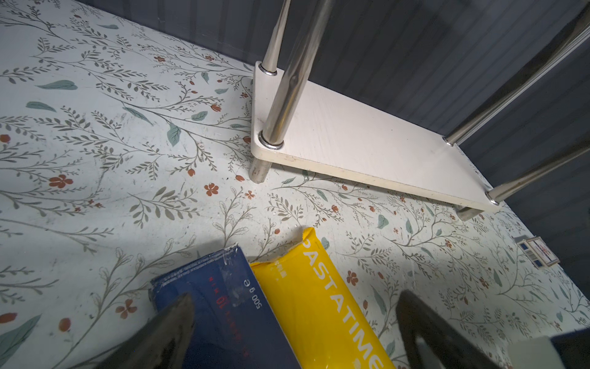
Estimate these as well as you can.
Operator: Up or down, in the image from the gripper's camera, to point the fingers at the wide Barilla box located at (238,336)?
Robot: Direction: down.
Operator: Distance from the jaw tips to the wide Barilla box along the approach axis? Report lengths in inches.
Robot: 1.0 in.
Operator: Tell me whether the hand should shift up or down, as the wrist camera sees it, to point at the outermost yellow bag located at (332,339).
Robot: Go down.
